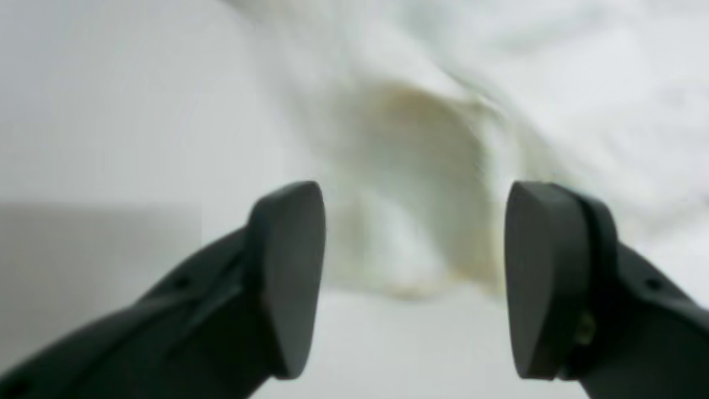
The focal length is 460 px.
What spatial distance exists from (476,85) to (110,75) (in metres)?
0.165

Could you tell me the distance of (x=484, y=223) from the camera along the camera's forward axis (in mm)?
214

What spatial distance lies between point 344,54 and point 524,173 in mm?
99

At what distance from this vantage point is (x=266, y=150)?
0.223 metres

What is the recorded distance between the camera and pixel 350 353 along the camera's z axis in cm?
22.5

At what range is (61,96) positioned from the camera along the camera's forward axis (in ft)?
0.766

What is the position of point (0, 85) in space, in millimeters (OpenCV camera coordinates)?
(-156, -50, 236)

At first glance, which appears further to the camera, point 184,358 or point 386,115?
point 386,115

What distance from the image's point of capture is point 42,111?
0.770 ft

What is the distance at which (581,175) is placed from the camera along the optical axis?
0.689ft

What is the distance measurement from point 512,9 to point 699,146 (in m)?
0.113

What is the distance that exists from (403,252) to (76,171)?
15.5 centimetres

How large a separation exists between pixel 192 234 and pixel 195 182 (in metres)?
0.024

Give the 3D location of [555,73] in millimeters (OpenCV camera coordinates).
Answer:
(95, -59, 209)

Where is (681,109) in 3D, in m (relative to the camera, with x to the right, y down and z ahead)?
(0.158, -0.044, 0.204)

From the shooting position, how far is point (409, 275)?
0.725ft

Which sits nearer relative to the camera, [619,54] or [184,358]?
[184,358]

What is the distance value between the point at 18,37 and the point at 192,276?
8.08 inches

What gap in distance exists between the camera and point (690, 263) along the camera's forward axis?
0.209m

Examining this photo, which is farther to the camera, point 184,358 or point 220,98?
point 220,98

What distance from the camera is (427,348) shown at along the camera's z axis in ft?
0.728
